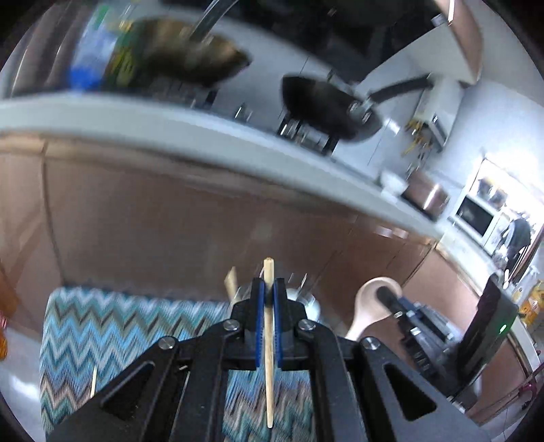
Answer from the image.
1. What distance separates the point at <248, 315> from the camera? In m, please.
Roughly 0.094 metres.
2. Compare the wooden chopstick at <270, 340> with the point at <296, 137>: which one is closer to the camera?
Pretty sure it's the wooden chopstick at <270, 340>.
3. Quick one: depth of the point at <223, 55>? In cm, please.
30.9 centimetres, roughly.
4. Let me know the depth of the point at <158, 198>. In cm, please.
Roughly 24.2 centimetres.
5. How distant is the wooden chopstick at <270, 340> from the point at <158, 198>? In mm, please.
Best guess: 220 millimetres.
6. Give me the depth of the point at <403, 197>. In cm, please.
Depth: 109.3 centimetres.
